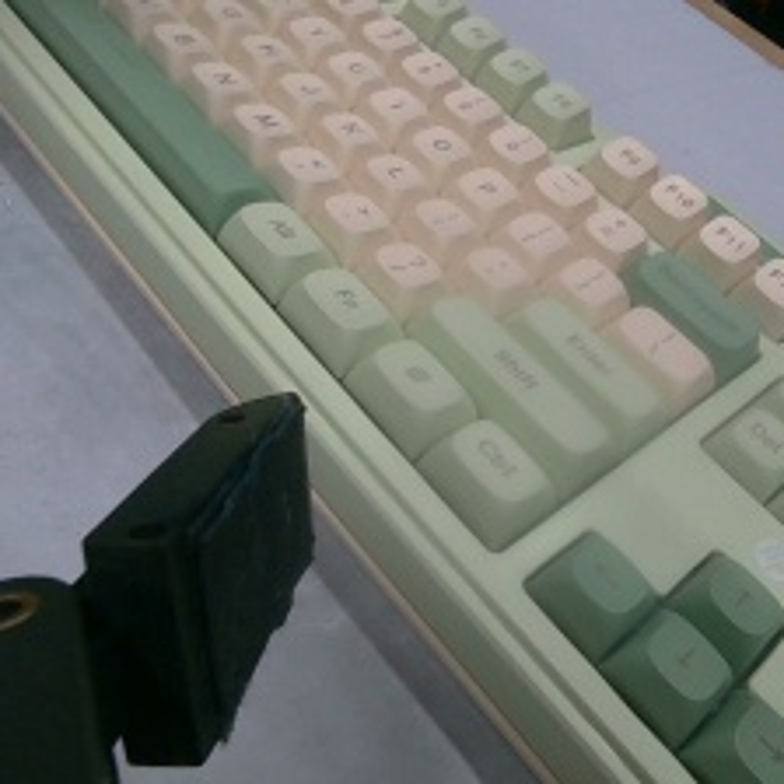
[request] Would you say the Ctrl key located at [477, 467] is wider than 1 centimeter? True or false?
[reply] true
[request] distance from the wide green key located at [145, 103] to the Ctrl key located at [477, 467]? In cm, please. Digits only.
[reply] 12.0
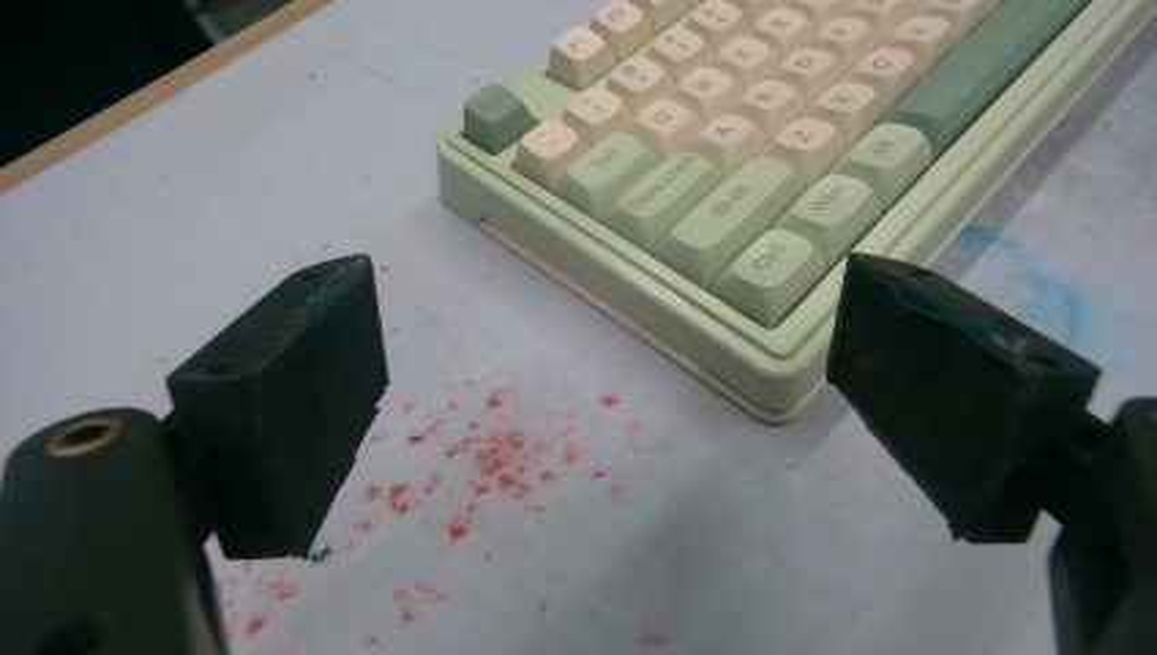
[request] distance from the Ctrl key located at [773, 274] to the keyboard located at [732, 140]? In cm, please. Digits only.
[reply] 4.8
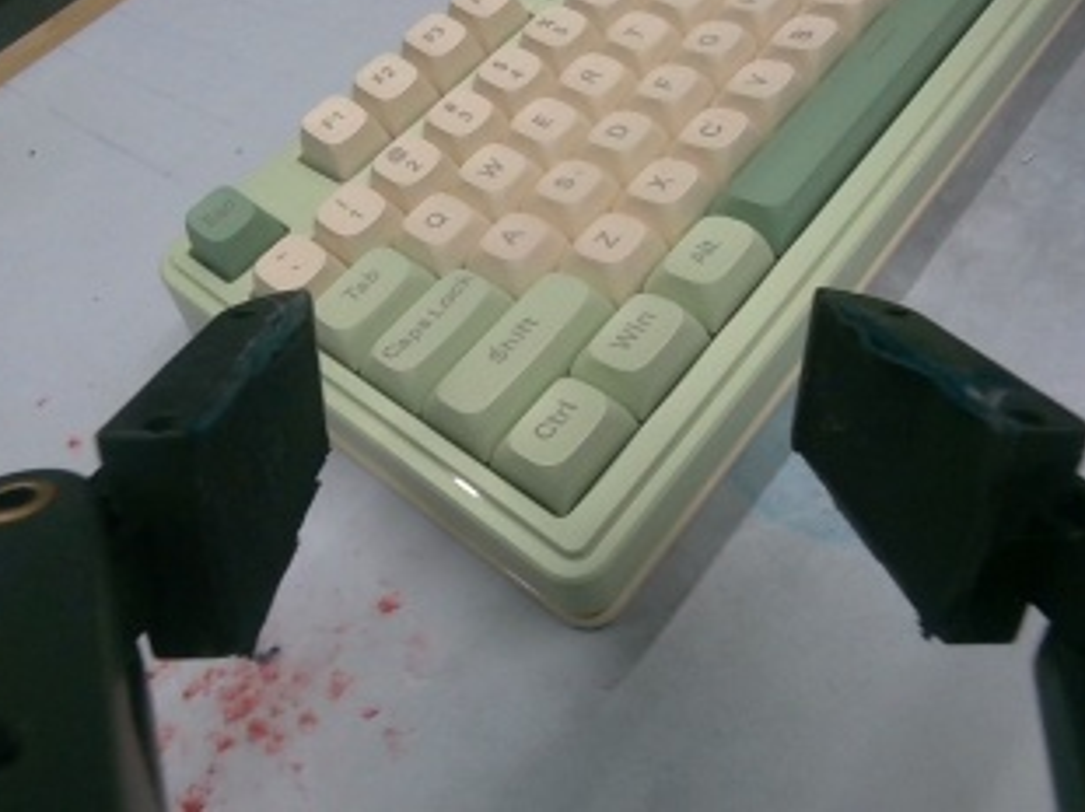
[request] distance from the wide green key located at [796, 169] to the keyboard located at [631, 155]? In cm, please. Digits only.
[reply] 3.5
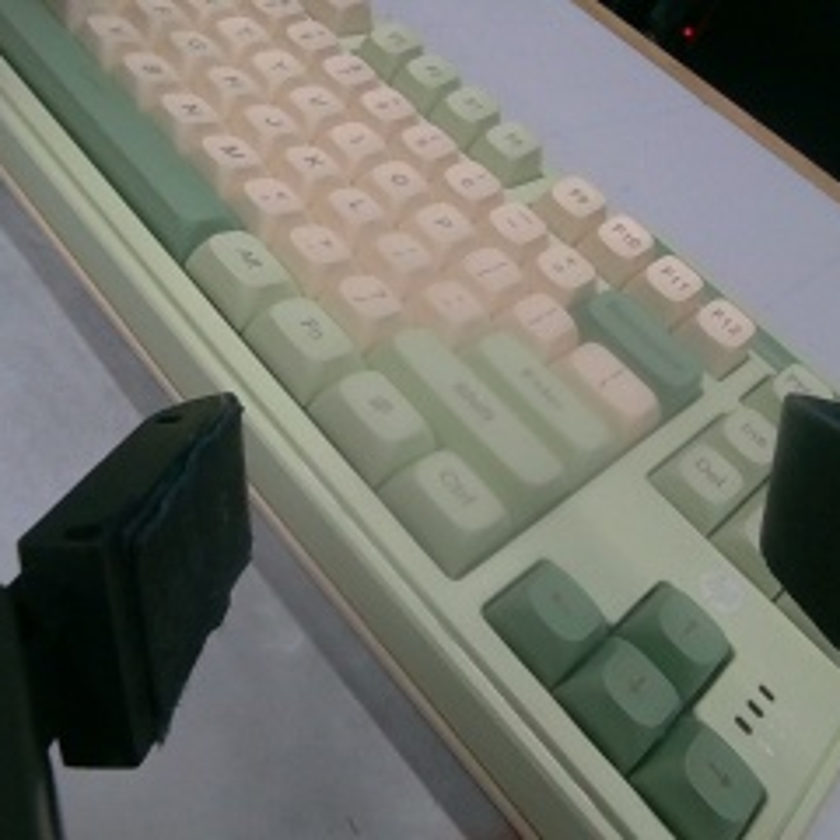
[request] distance from the wide green key located at [183, 211] to the Ctrl key located at [439, 498]? In cm, please. Digits only.
[reply] 8.9
